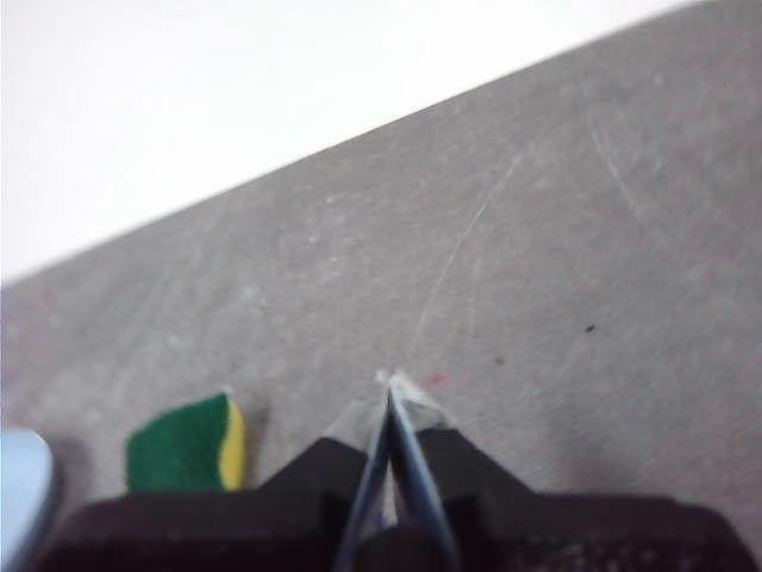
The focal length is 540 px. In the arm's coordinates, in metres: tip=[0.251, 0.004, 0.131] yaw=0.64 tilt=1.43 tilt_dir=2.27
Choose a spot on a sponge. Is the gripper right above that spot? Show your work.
Sponge: at (188, 445)
Spot straight below the gripper: below the image
Error right in the image ≈ -0.150 m
Error up in the image ≈ 0.107 m
Image right, in the arm's axes = (cos(yaw), sin(yaw)) = (cos(0.64), sin(0.64)) = (0.802, 0.597)
Image up, in the arm's axes = (-sin(yaw), cos(yaw)) = (-0.597, 0.802)
Move = error right * image right + error up * image up = -0.150 * (0.802, 0.597) + 0.107 * (-0.597, 0.802) = (-0.184, -0.004) m
New position = tip + move = (0.251, 0.004) + (-0.184, -0.004) = (0.067, 0.000) m
Length of the move = sqrt((-0.184)^2 + (-0.004)^2) = 0.184 m
Lined up (within 0.02 m)? 0.184 >= 0.02, so no
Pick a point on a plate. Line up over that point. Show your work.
Plate: at (22, 489)
Spot straight below the gripper: below the image
Error right in the image ≈ -0.316 m
Error up in the image ≈ 0.147 m
Image right, in the arm's axes = (cos(yaw), sin(yaw)) = (cos(0.64), sin(0.64)) = (0.802, 0.597)
Image up, in the arm's axes = (-sin(yaw), cos(yaw)) = (-0.597, 0.802)
Move = error right * image right + error up * image up = -0.316 * (0.802, 0.597) + 0.147 * (-0.597, 0.802) = (-0.341, -0.071) m
New position = tip + move = (0.251, 0.004) + (-0.341, -0.071) = (-0.090, -0.067) m
Length of the move = sqrt((-0.341)^2 + (-0.071)^2) = 0.348 m
Lined up already (within 0.02 m)? 0.348 >= 0.02, so no
